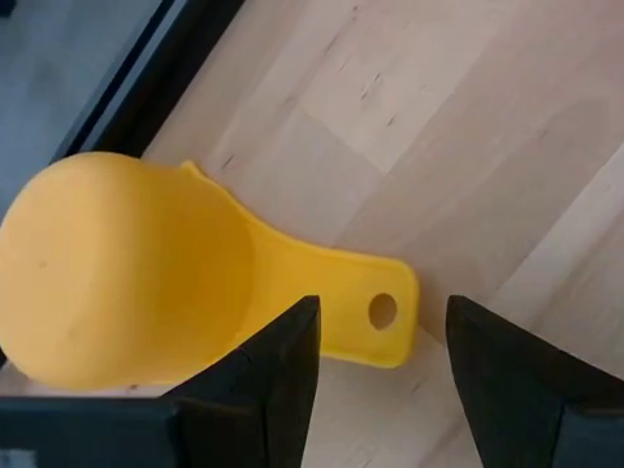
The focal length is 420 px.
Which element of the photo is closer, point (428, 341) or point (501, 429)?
point (501, 429)

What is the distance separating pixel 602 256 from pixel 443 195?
4.4 centimetres

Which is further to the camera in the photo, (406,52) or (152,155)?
(152,155)

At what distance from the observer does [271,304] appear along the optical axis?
0.141m

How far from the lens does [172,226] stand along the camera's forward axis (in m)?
0.122

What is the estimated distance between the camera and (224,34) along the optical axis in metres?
0.174

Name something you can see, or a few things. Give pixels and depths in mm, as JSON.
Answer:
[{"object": "yellow measuring cup", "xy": [118, 265], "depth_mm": 111}]

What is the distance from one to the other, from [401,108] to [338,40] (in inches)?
1.46

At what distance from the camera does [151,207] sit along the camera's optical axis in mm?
121

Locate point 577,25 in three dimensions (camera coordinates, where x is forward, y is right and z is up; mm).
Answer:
(111, 74, 58)

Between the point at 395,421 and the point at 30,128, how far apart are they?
222.6 cm

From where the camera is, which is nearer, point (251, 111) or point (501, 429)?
point (501, 429)

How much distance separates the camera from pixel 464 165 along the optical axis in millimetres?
119

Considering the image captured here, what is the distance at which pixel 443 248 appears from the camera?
0.388ft

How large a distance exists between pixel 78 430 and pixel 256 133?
0.132 m

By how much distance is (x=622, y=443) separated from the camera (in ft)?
0.146

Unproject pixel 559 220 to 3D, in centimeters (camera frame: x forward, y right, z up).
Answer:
(10.5, 6.5, 0.4)

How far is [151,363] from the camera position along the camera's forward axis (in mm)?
124
